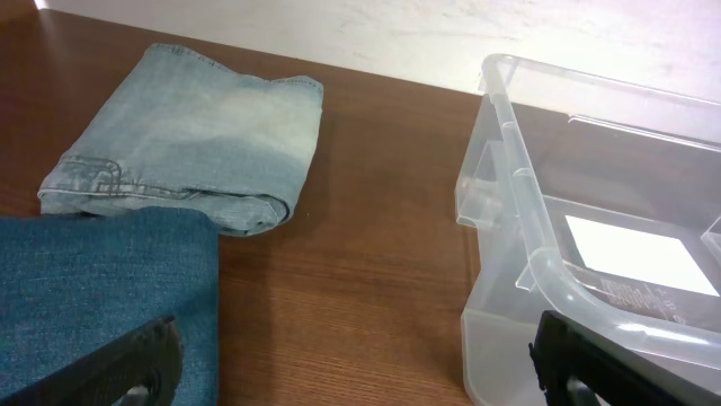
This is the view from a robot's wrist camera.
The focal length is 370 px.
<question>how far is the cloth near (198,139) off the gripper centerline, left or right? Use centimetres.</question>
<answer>About 13.8cm to the left, I think.</answer>
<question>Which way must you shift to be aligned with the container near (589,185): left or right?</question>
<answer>Pretty sure it's right.</answer>
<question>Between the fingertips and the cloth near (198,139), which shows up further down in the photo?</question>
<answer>In the photo, the fingertips appear further down.</answer>
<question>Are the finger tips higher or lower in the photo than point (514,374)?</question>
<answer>The finger tips are higher in the photo.</answer>
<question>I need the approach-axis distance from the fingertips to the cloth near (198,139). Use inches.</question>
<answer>Roughly 9.0in ahead of the tips.</answer>
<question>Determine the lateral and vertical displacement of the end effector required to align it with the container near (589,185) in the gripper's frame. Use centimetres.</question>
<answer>The gripper should go 24.5cm to the right and 8.3cm down.</answer>
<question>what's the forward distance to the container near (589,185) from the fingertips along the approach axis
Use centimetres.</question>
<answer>Around 29.1cm forward.</answer>
